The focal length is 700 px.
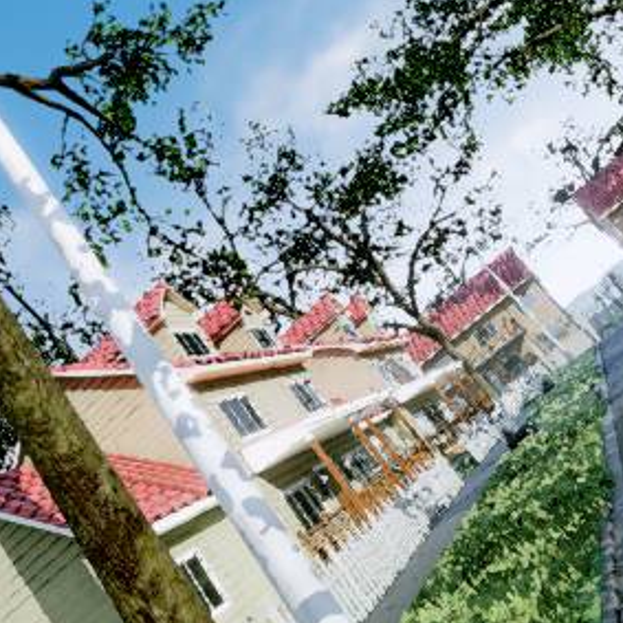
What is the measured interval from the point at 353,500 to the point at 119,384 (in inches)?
283

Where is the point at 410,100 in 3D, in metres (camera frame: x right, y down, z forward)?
(3.10, -6.90, 23.05)

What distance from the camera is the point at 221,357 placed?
20.2 m

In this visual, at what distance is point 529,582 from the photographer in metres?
6.73

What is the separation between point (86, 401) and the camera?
1989 cm

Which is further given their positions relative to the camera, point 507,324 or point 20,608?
point 507,324

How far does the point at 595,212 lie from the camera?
5672cm

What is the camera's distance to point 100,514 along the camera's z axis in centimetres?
988

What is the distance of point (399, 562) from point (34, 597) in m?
7.55

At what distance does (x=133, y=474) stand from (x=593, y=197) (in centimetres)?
5078

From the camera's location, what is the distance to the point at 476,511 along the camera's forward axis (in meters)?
13.1

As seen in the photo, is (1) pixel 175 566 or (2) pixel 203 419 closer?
(2) pixel 203 419

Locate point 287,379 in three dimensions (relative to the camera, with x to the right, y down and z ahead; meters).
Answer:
(-0.96, 2.28, 24.06)

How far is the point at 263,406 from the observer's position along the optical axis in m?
21.2

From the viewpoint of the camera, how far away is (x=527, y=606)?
619cm

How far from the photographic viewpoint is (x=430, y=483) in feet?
55.8

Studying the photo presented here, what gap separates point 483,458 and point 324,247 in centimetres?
4058

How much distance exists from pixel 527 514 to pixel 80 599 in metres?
9.11

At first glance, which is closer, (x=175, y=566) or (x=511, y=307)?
(x=175, y=566)

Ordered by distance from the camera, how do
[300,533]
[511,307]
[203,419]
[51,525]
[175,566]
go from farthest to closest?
[511,307] > [300,533] > [51,525] > [175,566] > [203,419]

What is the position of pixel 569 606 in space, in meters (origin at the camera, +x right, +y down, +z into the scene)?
(1.84, 2.14, 5.48)

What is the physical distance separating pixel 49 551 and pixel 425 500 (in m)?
8.03

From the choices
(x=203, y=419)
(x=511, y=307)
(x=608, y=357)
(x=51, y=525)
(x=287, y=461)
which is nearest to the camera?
(x=203, y=419)
